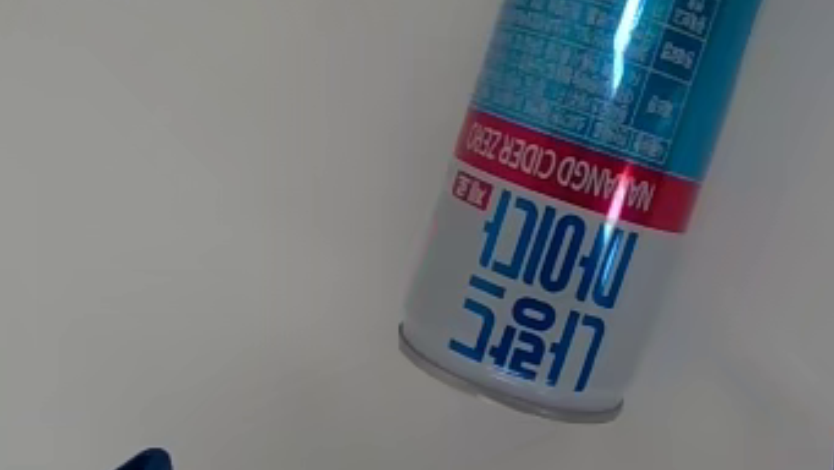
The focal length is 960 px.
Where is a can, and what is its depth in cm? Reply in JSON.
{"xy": [600, 101], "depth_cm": 18.2}
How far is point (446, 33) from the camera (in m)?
0.250
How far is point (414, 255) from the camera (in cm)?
25.2
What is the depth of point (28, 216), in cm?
30.6
